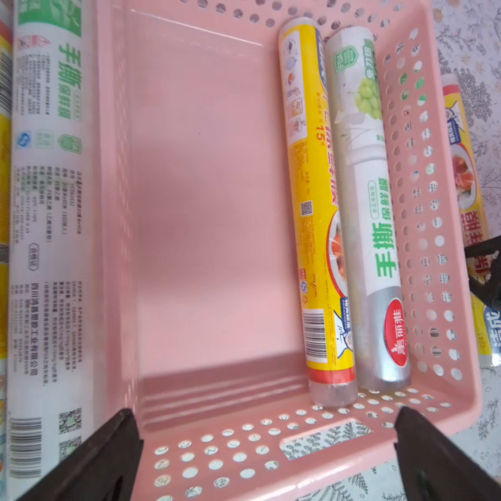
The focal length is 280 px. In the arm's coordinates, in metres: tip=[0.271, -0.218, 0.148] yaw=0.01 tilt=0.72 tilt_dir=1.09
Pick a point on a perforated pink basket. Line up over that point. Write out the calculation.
Perforated pink basket: pixel (207, 371)
Where the gripper would land: (205, 353)
Gap right in the picture: about 0.002 m
Gap up in the picture: about -0.013 m
Picture right, in the arm's axes = (cos(yaw), sin(yaw)) = (cos(0.01), sin(0.01)) = (1.000, 0.010)
Picture up, in the arm's axes = (-sin(yaw), cos(yaw)) = (-0.010, 1.000)
Move = gap right * picture right + gap up * picture up = 0.002 * (1.000, 0.010) + (-0.013) * (-0.010, 1.000) = (0.002, -0.013) m
Target = tip + move = (0.271, -0.218) + (0.002, -0.013) = (0.273, -0.231) m
Length of the move = sqrt(0.002^2 + (-0.013)^2) = 0.013 m
Lined up before moving (within 0.02 m)? 0.013 < 0.02, so yes
